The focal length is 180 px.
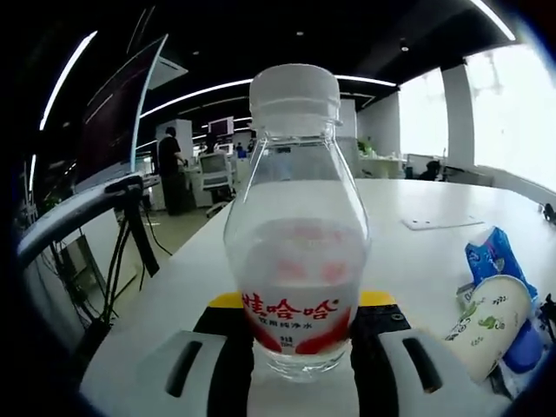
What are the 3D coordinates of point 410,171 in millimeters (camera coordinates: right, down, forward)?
(1620, -596, 2201)

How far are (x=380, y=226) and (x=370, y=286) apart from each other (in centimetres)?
18.7

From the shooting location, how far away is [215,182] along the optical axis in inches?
102.21

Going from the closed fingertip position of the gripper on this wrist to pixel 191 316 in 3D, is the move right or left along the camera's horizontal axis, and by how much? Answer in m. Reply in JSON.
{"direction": "left", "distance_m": 0.111}

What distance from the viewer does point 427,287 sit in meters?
0.172

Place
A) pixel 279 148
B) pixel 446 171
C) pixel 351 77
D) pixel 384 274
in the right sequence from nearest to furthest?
pixel 279 148 < pixel 384 274 < pixel 446 171 < pixel 351 77

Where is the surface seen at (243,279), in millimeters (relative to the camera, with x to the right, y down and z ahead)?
(-21, 26, 69)

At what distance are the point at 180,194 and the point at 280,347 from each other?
3.501 metres

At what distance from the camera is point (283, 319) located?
6.6 centimetres

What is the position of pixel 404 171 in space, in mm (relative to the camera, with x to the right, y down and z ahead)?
(1503, -584, 2195)

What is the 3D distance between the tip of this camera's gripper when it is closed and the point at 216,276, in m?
0.149

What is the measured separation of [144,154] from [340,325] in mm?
5569

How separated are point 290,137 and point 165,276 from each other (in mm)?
274

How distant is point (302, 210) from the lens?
0.209 feet

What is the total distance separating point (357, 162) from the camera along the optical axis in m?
1.121

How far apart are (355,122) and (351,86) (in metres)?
1.348

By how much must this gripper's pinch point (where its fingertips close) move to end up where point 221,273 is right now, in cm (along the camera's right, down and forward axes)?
(-10.2, 3.2, 10.6)

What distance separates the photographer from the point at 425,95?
2416 mm

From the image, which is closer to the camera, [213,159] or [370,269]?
[370,269]

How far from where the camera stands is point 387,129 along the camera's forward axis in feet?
13.806

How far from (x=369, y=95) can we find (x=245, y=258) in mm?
6087

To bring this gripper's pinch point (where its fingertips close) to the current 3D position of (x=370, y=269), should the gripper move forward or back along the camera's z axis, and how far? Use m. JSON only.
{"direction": "forward", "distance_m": 0.100}

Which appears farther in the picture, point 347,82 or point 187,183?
point 347,82

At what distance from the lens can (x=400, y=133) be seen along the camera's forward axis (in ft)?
11.984

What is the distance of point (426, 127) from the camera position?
105.02 inches

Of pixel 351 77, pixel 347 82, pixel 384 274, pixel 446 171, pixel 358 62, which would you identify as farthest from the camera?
pixel 347 82
